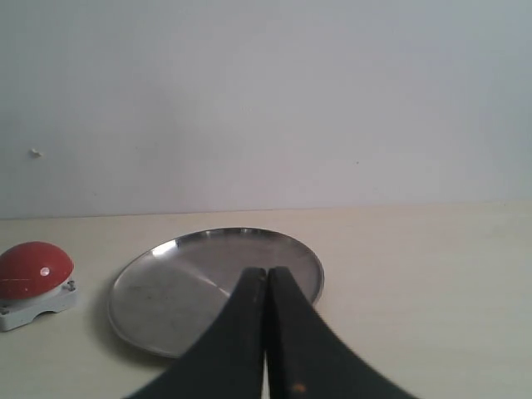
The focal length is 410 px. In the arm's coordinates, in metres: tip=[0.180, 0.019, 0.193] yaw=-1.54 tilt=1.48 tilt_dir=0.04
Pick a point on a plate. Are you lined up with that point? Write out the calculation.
Plate: pixel (184, 283)
Going straight down, the gripper lands: below the picture
Gap right in the picture ≈ -0.118 m
Gap up in the picture ≈ 0.311 m
Picture right, in the arm's axes = (cos(yaw), sin(yaw)) = (cos(-1.54), sin(-1.54)) = (0.031, -1.000)
Picture up, in the arm's axes = (-sin(yaw), cos(yaw)) = (1.000, 0.031)
Move = gap right × picture right + gap up × picture up = -0.118 × (0.031, -1.000) + 0.311 × (1.000, 0.031) = (0.307, 0.128) m
New position = tip + move = (0.180, 0.019) + (0.307, 0.128) = (0.487, 0.147) m
Distance to move = √(0.307² + 0.128²) = 0.333 m
Lined up (within 0.02 m)? 0.333 ≥ 0.02, so no
